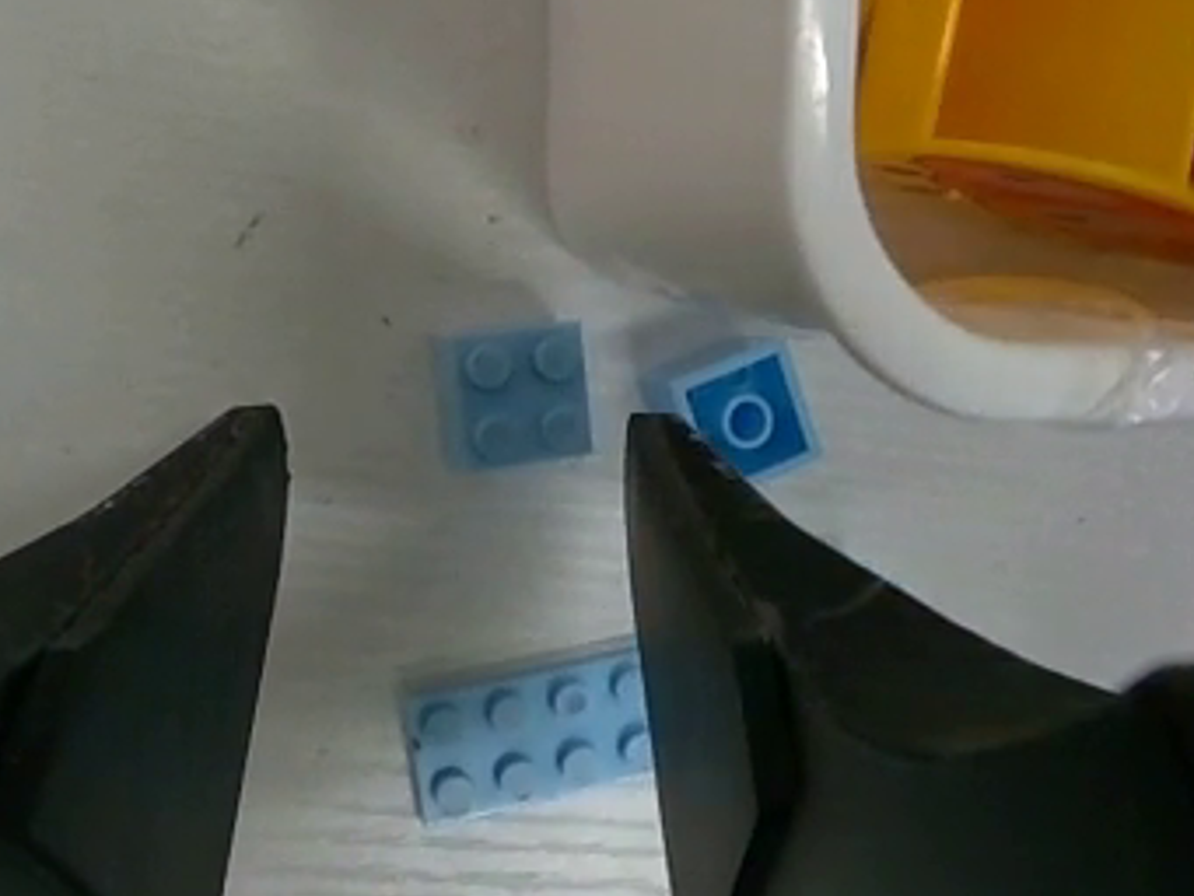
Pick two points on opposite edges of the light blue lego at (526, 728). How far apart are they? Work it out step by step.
True size ≈ 1.7 cm
Edge pixels: (515, 671), (541, 801)
Apparent size = sqrt((541 - 515)^2 + (801 - 671)^2) = 133 px
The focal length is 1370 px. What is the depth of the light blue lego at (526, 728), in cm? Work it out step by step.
Depth = focal length * true size / apparent size = 1370 * 1.7 / 133 = 17.5 cm
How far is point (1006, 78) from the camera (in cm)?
13.9
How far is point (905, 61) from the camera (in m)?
0.137
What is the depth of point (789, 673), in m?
0.077
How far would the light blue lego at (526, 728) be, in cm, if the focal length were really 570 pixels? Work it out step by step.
Depth = focal length * true size / apparent size = 570 * 1.7 / 133 = 7.3 cm
